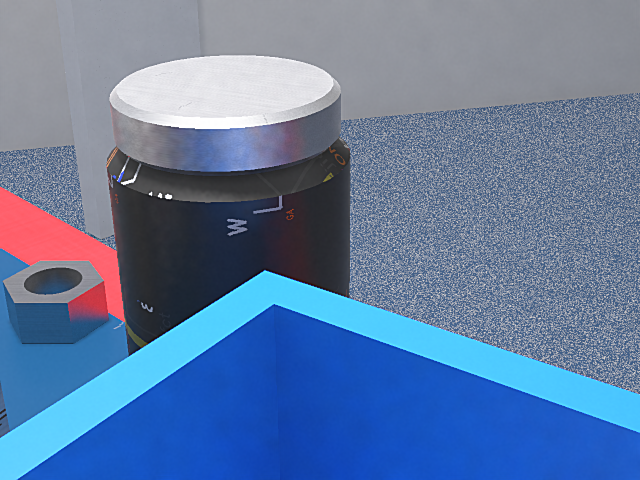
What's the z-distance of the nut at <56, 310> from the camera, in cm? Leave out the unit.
32.5

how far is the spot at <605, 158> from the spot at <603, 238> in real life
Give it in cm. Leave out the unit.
62.6

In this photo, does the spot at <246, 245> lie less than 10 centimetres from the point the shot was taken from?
no

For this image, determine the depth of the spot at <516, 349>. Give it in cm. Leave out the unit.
205.0

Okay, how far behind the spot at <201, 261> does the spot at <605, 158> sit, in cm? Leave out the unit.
284.9

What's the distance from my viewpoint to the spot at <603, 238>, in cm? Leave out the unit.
254.5

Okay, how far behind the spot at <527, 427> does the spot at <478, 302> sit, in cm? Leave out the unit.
205.9

